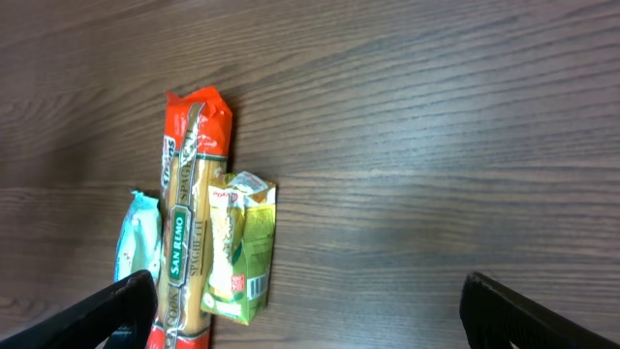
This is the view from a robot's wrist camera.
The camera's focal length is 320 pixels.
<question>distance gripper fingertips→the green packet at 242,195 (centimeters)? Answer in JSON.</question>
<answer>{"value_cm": 19.7}</answer>
